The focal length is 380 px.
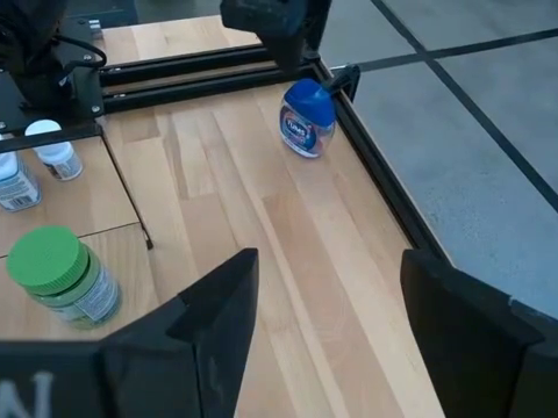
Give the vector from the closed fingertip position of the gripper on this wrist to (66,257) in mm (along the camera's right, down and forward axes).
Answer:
(-157, 14, 149)

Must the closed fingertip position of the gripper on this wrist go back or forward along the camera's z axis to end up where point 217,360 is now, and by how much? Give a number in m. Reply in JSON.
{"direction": "back", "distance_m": 0.037}

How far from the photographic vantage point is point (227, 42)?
619 millimetres

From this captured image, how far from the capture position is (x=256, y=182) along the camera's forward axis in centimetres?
47.5

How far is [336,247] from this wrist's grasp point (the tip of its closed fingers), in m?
0.329

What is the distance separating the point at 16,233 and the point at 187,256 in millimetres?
186

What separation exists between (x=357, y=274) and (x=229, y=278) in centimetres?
34.8

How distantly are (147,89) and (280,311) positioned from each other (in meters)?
0.358

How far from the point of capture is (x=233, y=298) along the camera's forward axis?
80 millimetres

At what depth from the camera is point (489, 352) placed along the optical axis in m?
0.066

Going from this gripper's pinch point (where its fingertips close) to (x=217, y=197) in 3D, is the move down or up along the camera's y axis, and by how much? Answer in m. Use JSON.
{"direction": "up", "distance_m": 0.032}

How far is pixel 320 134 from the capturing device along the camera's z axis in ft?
1.497

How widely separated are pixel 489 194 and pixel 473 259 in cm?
35.2

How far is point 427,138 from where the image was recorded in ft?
5.568

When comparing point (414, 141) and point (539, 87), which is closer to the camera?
point (414, 141)

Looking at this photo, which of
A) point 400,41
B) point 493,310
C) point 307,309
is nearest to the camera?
point 493,310

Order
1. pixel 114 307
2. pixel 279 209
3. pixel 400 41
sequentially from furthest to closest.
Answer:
pixel 400 41, pixel 279 209, pixel 114 307

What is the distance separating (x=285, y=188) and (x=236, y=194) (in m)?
0.061

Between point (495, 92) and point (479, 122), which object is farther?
point (495, 92)

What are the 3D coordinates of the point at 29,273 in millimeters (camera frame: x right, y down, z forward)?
(-162, 42, 250)

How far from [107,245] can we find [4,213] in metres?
0.157

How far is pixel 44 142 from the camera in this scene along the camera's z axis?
25.8cm

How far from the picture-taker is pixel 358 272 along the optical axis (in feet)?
1.372

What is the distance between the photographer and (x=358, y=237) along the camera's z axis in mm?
442

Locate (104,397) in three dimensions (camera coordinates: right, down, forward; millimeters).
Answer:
(-17, 18, 37)

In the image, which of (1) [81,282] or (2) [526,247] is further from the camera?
(2) [526,247]

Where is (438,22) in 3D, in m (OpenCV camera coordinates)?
(0.983, -1.147, 2.266)
